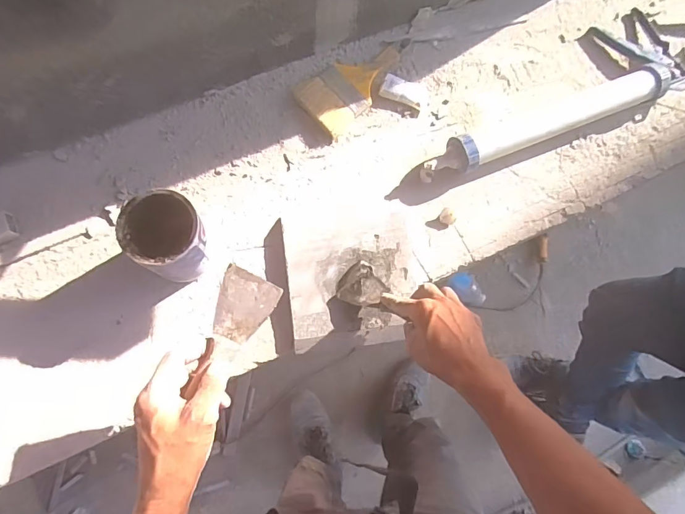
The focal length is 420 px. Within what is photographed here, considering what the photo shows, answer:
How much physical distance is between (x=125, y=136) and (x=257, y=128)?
0.217 metres

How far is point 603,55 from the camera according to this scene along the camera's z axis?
81.6 centimetres

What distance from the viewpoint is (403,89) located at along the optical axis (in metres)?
0.734

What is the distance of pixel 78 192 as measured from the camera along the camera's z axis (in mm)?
669

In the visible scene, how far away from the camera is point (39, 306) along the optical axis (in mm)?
629

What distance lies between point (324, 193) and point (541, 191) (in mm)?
375

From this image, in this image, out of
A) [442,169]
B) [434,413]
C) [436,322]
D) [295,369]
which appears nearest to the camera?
[436,322]

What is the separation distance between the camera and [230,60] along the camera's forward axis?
0.675 meters

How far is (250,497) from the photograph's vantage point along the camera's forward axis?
1.299m

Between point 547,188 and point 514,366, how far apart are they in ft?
2.737

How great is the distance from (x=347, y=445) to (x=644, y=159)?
1.069m

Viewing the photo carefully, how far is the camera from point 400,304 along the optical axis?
53.9 cm

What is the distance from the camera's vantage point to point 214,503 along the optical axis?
49.26 inches

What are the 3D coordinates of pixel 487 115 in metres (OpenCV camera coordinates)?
(0.258, -0.252, 0.751)

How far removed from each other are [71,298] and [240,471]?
898mm

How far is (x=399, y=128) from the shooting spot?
73.6 cm

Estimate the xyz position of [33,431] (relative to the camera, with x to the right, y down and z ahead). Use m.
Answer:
(-0.430, 0.243, 0.585)

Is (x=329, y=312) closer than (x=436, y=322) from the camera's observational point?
No

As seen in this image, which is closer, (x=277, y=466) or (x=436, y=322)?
(x=436, y=322)

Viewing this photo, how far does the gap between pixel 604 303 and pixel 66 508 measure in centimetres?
156.5

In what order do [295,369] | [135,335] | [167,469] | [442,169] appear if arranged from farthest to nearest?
[295,369] > [442,169] > [135,335] > [167,469]

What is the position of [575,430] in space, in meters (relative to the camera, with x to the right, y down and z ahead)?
(0.594, 0.443, 1.076)
